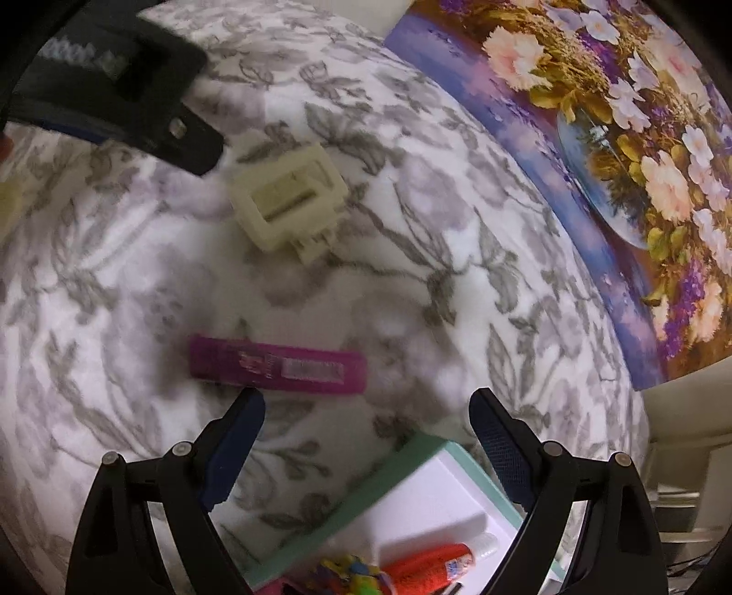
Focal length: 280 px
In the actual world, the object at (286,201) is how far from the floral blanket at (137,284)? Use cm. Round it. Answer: 9 centimeters
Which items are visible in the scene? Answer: Purple tube, cream plastic object, green-edged container, red tube, floral picture, black device
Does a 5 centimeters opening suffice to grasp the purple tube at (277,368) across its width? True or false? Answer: true
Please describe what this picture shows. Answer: A wrist-mounted or hand-held camera looks past two dark gripper fingers at several small objects, a green-edged container and a floral picture on a patterned cloth.
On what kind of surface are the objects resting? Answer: They are resting on a white cloth with a grey floral pattern.
